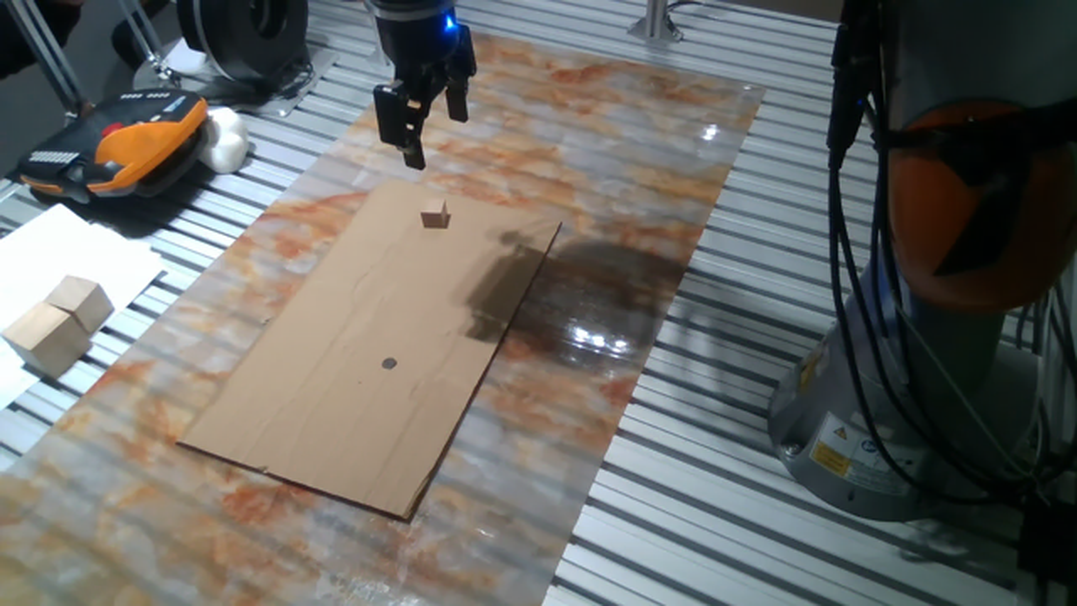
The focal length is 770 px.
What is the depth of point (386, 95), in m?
0.724
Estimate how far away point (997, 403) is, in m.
0.668
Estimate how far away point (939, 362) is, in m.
0.648
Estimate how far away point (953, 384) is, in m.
0.647
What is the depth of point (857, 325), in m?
0.686
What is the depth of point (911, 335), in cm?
65.8
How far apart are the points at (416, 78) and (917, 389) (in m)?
0.532
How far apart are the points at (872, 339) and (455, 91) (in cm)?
48.8
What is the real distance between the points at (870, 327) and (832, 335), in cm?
4.2
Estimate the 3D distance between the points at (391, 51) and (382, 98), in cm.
4.4
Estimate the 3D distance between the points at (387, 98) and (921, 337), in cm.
52.0
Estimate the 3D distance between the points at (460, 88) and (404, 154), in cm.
10.2
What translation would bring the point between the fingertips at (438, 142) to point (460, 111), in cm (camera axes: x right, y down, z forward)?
2.2, -3.7, 1.5
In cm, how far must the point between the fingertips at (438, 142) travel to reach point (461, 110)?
4.6
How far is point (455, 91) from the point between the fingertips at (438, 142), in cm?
5.7
